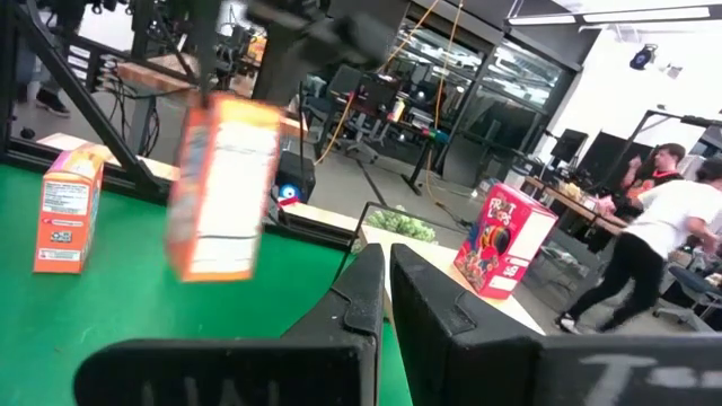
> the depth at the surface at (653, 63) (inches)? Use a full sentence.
Measured from the camera, the surface at (653, 63) is 156.1 inches away.
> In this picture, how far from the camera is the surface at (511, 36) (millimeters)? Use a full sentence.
Looking through the camera, the surface at (511, 36) is about 4551 millimeters away.
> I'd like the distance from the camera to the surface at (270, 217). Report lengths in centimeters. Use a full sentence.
Along the camera's viewing axis, the surface at (270, 217) is 69.3 centimeters out.
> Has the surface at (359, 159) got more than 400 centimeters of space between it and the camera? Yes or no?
yes
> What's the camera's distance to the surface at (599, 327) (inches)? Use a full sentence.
Along the camera's viewing axis, the surface at (599, 327) is 109.4 inches out.
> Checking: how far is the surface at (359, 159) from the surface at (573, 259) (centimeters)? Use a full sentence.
The segment joining the surface at (359, 159) and the surface at (573, 259) has a length of 275.5 centimeters.
